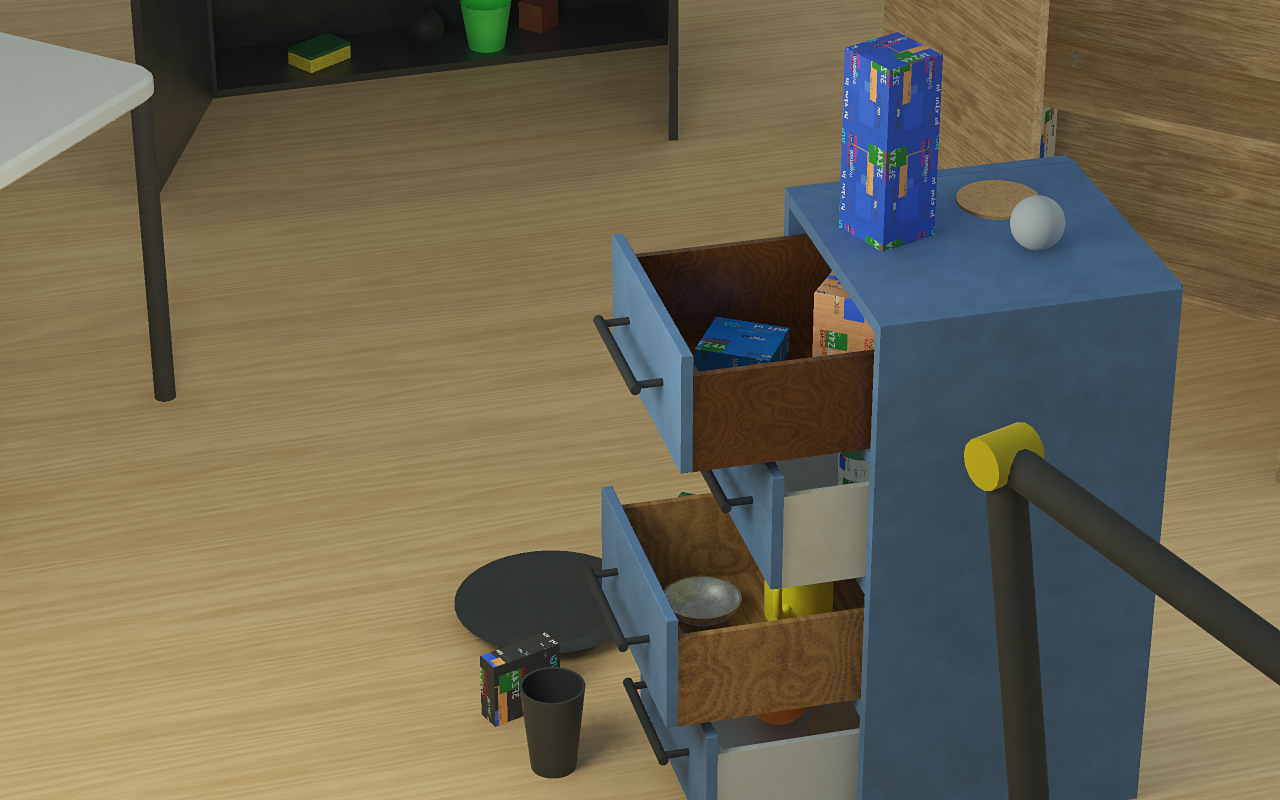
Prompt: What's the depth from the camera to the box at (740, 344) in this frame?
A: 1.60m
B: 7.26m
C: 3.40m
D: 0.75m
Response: C

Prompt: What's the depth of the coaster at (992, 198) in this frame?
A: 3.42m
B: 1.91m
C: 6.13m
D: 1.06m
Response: A

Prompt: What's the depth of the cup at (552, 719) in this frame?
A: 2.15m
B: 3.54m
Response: B

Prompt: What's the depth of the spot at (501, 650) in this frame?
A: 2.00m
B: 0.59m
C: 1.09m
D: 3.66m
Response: D

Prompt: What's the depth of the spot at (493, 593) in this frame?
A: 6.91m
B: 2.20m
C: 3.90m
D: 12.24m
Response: C

